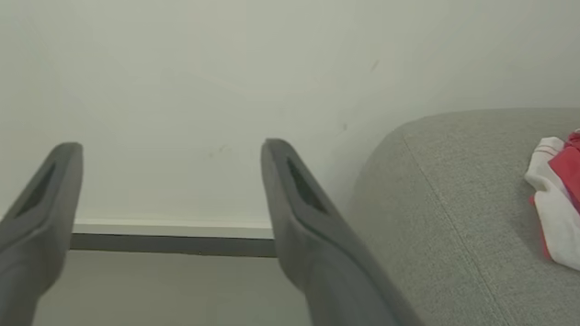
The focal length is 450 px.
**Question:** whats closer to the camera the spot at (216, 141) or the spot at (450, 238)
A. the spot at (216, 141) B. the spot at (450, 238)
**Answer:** B

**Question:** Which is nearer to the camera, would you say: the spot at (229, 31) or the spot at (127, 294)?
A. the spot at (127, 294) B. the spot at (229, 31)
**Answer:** B

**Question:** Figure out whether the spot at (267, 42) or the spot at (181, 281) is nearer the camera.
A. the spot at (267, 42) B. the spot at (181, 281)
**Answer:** A

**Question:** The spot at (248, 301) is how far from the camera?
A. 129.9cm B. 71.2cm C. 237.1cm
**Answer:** B

